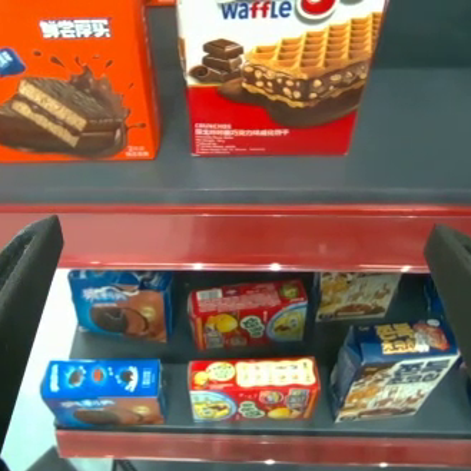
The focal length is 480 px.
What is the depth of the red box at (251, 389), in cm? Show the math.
True size ~ 13.9 cm
Edge pixels: (191, 391), (318, 387)
Size in pixels = sqrt((318 - 191)**2 + (391 - 387)**2) = 127 px
Depth = focal length * true size / size in pixels = 480 * 13.9 / 127 = 52.5 cm
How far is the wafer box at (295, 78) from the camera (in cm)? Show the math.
True size ~ 9.3 cm
Edge pixels: (185, 78), (367, 78)
Size in pixels = 367 - 185 = 182 px
Depth = focal length * true size / size in pixels = 480 * 9.3 / 182 = 24.5 cm
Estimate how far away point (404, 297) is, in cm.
66.8
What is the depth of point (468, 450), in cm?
57.3
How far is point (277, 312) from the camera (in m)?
0.597
